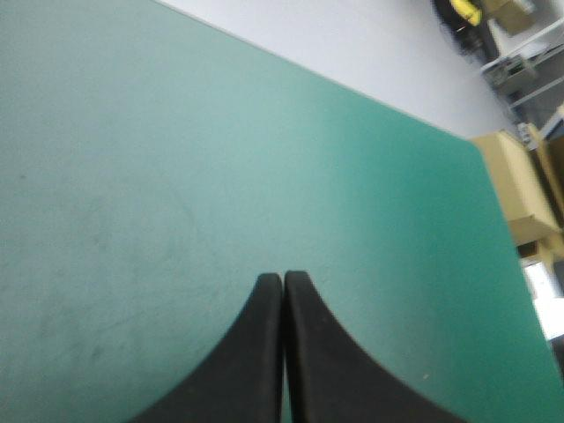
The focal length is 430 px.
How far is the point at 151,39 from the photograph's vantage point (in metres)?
0.479

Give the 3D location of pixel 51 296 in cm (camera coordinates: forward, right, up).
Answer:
(31.7, -16.3, -7.7)

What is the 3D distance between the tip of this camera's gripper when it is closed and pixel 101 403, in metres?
0.258

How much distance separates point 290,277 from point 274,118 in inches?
18.55

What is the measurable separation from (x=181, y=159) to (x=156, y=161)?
0.097 ft

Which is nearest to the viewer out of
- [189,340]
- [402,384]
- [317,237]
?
[402,384]

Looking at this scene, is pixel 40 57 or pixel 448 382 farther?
pixel 448 382

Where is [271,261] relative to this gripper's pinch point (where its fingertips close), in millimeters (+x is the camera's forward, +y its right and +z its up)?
(349, -9, -46)

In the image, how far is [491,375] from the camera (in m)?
0.677

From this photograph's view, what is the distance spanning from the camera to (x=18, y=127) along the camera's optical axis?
1.136ft

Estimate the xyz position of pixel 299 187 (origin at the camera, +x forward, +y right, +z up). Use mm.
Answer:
(547, 26, 3)

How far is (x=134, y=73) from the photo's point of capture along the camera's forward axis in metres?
0.444

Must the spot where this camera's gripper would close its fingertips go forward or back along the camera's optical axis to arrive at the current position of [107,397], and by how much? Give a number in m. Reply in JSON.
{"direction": "forward", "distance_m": 0.195}

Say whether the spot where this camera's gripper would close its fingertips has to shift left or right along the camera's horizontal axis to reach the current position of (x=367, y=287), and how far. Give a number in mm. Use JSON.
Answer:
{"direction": "right", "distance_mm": 113}

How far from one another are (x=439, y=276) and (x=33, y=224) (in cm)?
57.9

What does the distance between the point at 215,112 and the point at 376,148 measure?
325 millimetres

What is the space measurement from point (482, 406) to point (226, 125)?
535 millimetres

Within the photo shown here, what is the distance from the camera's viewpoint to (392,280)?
0.603 m

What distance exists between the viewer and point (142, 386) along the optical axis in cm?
33.4

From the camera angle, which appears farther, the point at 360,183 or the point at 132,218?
the point at 360,183

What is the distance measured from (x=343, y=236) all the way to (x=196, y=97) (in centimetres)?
25.5

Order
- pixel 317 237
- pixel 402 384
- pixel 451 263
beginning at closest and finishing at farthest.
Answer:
pixel 402 384, pixel 317 237, pixel 451 263

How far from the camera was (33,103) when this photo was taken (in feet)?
1.183

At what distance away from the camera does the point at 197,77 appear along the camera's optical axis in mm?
504

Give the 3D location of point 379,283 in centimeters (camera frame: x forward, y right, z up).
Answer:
(58.1, 13.4, -12.5)

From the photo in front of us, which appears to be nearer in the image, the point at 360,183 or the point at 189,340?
the point at 189,340

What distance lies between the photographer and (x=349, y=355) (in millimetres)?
77
